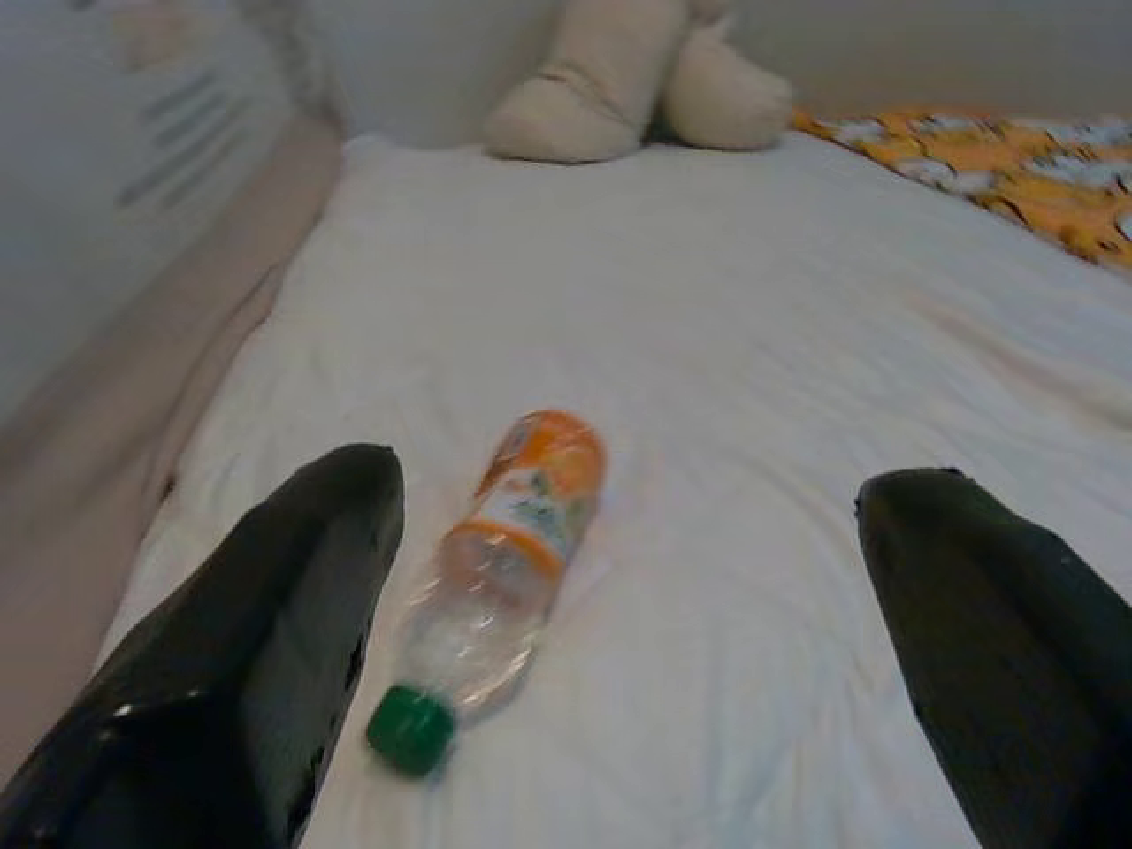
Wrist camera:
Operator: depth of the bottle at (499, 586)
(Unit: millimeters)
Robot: 311 millimeters
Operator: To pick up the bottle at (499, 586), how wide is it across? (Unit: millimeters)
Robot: 58 millimeters
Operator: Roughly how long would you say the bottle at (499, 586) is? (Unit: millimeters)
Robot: 183 millimeters
